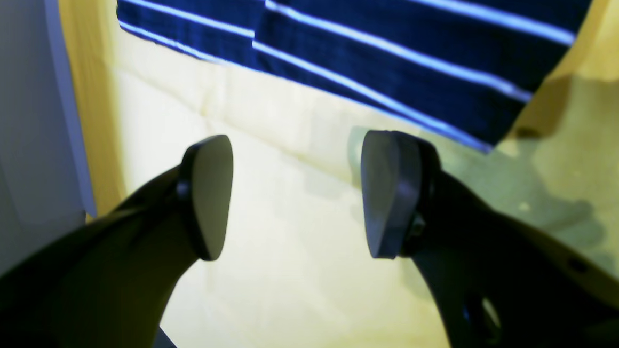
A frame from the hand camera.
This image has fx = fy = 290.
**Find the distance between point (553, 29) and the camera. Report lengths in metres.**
0.12 m

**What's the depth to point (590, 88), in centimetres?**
13 cm

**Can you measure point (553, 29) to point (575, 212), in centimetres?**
9 cm

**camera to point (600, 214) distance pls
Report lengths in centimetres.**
14 cm

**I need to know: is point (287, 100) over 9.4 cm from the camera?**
yes

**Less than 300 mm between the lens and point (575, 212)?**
yes

